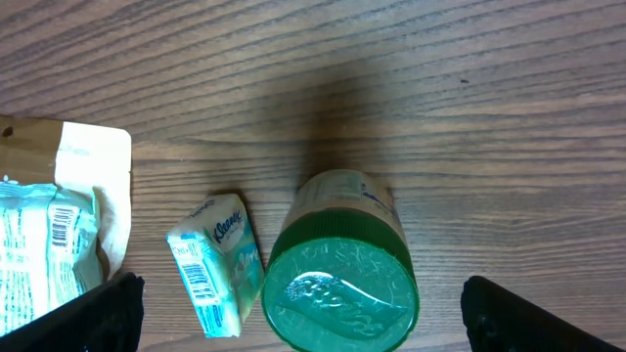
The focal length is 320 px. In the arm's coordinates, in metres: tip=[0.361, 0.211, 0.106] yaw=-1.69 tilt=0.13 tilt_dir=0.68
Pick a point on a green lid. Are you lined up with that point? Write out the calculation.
Green lid: pixel (340, 279)
Spot straight below the gripper: (317, 238)
Error right in the image ≈ 0.010 m
Error up in the image ≈ -0.016 m
Image right, in the arm's axes = (cos(yaw), sin(yaw)) = (cos(-1.69), sin(-1.69)) = (-0.119, -0.993)
Image up, in the arm's axes = (-sin(yaw), cos(yaw)) = (0.993, -0.119)
Move = error right · image right + error up · image up = 0.010 · (-0.119, -0.993) + (-0.016) · (0.993, -0.119) = (-0.017, -0.008) m
Goal = tip + move = (0.361, 0.211) + (-0.017, -0.008) = (0.344, 0.203) m
Distance to move = √((-0.017)² + (-0.008)²) = 0.019 m
Lined up (within 0.02 m)? 0.019 < 0.02, so yes
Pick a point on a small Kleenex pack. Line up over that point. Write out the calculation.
Small Kleenex pack: pixel (213, 262)
Spot straight below the gripper: (317, 238)
Error right in the image ≈ -0.057 m
Error up in the image ≈ -0.037 m
Image right, in the arm's axes = (cos(yaw), sin(yaw)) = (cos(-1.69), sin(-1.69)) = (-0.119, -0.993)
Image up, in the arm's axes = (-sin(yaw), cos(yaw)) = (0.993, -0.119)
Move = error right · image right + error up · image up = -0.057 · (-0.119, -0.993) + (-0.037) · (0.993, -0.119) = (-0.030, 0.061) m
Goal = tip + move = (0.361, 0.211) + (-0.030, 0.061) = (0.331, 0.272) m
Distance to move = √((-0.030)² + 0.061²) = 0.068 m
Lined up already (within 0.02 m)? 0.068 ≥ 0.02, so no
